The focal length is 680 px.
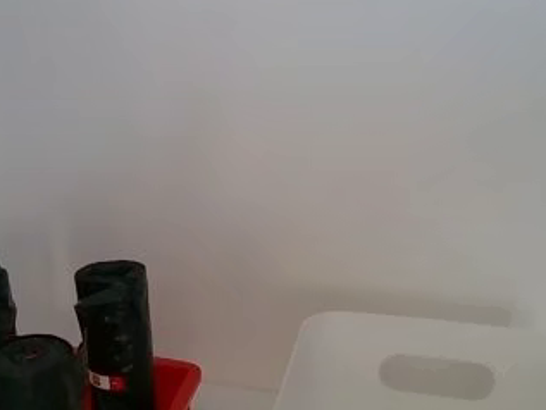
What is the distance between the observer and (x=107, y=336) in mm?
422

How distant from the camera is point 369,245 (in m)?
0.557

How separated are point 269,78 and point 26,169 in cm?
23.0

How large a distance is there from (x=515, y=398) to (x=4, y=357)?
1.151 feet

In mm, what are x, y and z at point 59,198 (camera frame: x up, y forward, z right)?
(6, 591, -190)

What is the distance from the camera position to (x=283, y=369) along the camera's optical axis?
1.970 feet

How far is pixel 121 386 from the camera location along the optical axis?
1.429ft

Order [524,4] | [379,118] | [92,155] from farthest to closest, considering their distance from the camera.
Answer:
[92,155] → [379,118] → [524,4]

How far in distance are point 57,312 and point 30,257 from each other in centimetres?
5.9

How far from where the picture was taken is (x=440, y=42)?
509 mm

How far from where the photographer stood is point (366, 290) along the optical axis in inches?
22.32

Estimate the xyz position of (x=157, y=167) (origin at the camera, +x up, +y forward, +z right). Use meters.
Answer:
(0.031, 0.569, -0.097)

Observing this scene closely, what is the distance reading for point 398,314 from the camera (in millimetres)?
568

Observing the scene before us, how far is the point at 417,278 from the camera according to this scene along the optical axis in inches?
21.93

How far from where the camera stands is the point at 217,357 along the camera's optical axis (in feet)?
1.995

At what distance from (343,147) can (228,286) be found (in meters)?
0.155

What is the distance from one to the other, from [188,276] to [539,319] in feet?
0.934

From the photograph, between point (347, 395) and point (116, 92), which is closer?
point (347, 395)

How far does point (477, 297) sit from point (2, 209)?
418 millimetres

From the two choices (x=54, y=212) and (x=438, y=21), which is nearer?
(x=438, y=21)

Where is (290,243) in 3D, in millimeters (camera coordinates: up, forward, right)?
(-33, 568, 13)

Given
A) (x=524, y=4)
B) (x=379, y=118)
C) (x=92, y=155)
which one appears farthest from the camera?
(x=92, y=155)

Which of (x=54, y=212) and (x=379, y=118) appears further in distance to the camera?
(x=54, y=212)
